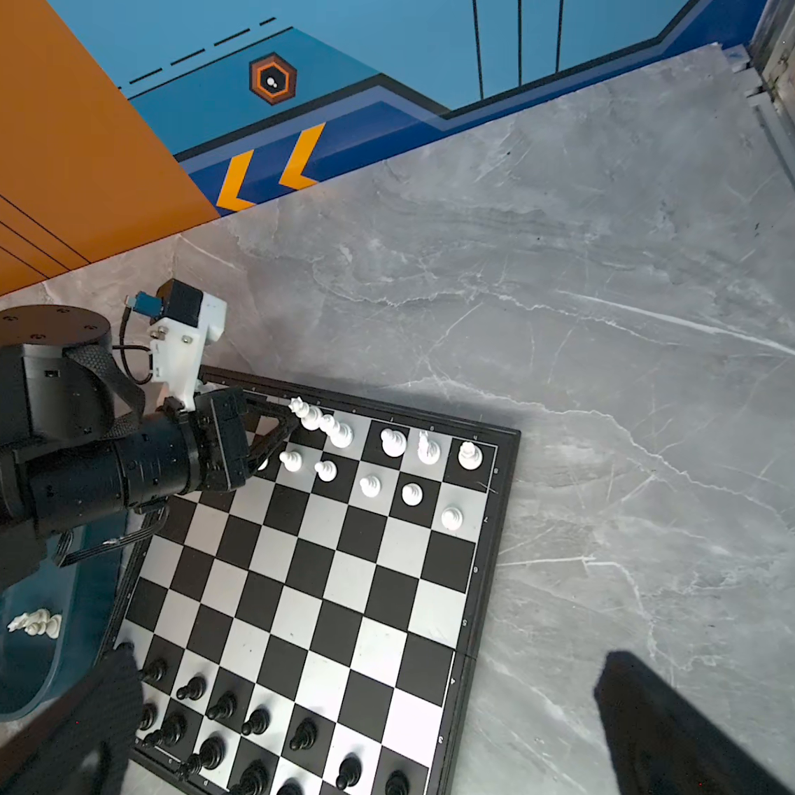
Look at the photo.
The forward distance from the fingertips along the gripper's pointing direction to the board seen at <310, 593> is 21.4 centimetres.
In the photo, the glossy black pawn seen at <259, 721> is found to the left of the gripper.
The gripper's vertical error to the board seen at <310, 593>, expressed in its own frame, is 20.9 centimetres down.
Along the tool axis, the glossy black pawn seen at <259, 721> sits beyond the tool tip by 15.6 centimetres.
